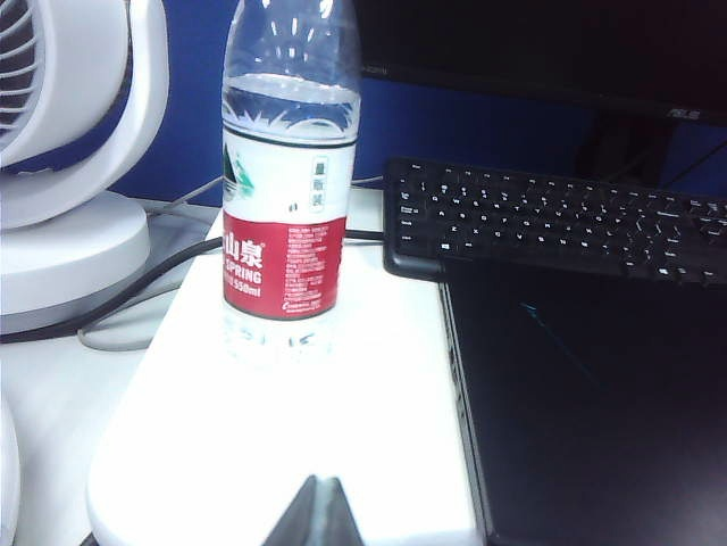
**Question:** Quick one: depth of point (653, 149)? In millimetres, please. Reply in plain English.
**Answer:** From where the picture was taken, point (653, 149) is about 518 mm away.

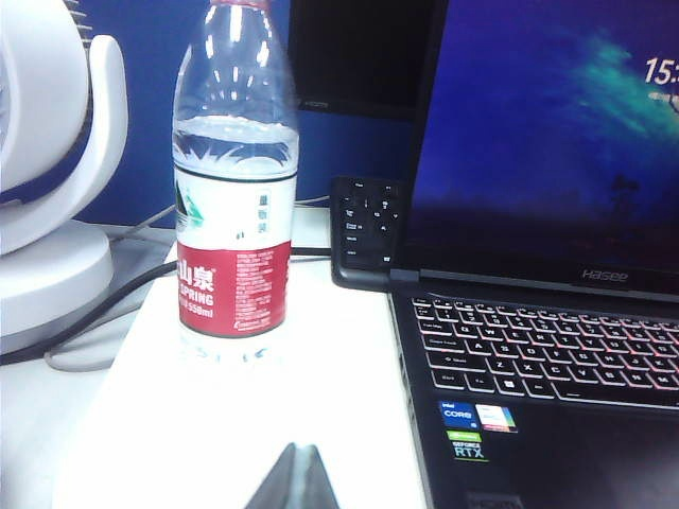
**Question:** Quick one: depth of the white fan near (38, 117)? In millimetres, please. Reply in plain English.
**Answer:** From where the picture was taken, the white fan near (38, 117) is about 323 mm away.

